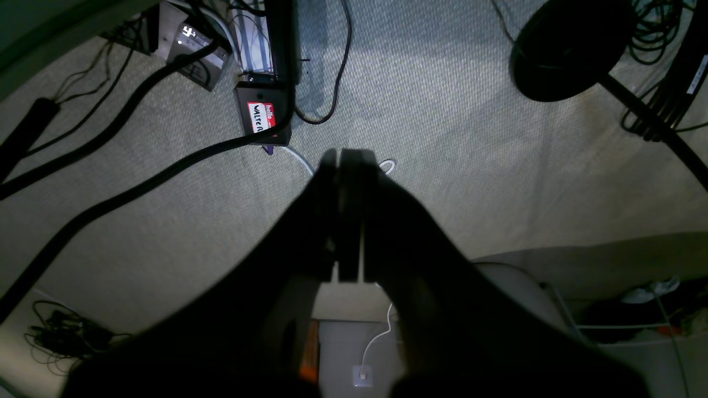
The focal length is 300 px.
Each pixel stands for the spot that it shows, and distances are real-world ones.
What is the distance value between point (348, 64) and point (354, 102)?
71 mm

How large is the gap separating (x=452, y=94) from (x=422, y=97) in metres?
0.06

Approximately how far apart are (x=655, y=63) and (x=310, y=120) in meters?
0.66

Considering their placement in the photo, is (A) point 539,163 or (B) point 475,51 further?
(A) point 539,163

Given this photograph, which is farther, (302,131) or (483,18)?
(302,131)

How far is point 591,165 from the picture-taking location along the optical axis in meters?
0.70

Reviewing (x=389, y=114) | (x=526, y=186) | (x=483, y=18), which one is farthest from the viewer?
(x=526, y=186)

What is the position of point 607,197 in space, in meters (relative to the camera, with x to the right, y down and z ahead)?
(0.654, -0.005, 0.776)

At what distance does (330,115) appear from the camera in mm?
608

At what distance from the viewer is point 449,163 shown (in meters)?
0.69

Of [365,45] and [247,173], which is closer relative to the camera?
[365,45]

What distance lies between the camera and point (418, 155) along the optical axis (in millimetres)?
673

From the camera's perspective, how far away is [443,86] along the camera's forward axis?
1.886 ft

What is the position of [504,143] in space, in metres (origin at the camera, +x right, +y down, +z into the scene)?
(0.327, -0.121, 0.660)

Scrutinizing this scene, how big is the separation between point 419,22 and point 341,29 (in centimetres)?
13.1

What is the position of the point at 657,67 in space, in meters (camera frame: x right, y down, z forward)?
(0.569, -0.248, 0.557)

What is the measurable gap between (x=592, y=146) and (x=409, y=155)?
1.340 ft

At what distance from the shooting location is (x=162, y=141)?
0.64 m

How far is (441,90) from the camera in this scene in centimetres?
57.9

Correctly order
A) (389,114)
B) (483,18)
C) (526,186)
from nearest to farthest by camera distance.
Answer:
(483,18) → (389,114) → (526,186)

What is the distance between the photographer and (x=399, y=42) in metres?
0.52

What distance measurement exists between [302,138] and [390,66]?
0.23m

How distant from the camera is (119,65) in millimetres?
546
